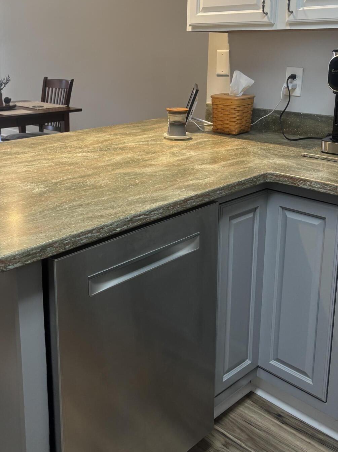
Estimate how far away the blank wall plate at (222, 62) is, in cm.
245.4
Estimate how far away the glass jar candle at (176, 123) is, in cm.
223.5
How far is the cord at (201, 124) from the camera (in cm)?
244.9
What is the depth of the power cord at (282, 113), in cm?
219.0
